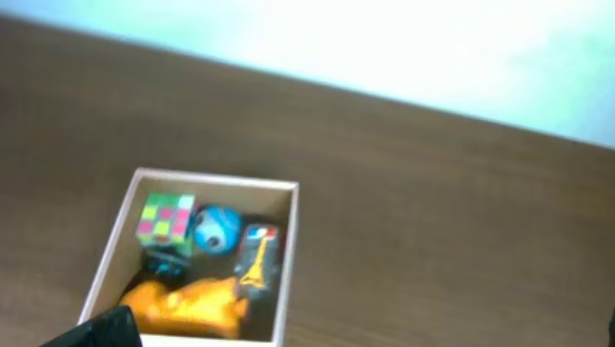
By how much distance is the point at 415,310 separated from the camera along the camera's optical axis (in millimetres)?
571

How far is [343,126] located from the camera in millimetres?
739

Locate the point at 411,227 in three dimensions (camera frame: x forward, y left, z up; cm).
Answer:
(63.7, -14.7, -7.6)

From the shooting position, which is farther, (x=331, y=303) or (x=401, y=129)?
(x=401, y=129)

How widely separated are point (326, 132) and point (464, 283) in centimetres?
30.8

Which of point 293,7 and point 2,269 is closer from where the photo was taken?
point 2,269

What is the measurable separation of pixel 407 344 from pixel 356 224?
170mm

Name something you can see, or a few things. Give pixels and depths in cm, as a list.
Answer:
- whole container (207, 344): 45.8 cm

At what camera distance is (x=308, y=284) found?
59.0 centimetres

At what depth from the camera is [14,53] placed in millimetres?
813

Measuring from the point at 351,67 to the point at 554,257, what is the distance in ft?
1.38

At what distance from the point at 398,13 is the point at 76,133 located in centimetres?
50.3

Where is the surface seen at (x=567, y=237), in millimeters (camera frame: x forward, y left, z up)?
(629, -375, -93)

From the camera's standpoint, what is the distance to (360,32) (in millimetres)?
691

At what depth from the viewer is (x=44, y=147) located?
70.3cm

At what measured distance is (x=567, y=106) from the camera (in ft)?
2.26

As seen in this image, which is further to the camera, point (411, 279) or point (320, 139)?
point (320, 139)

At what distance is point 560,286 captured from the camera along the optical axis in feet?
1.93
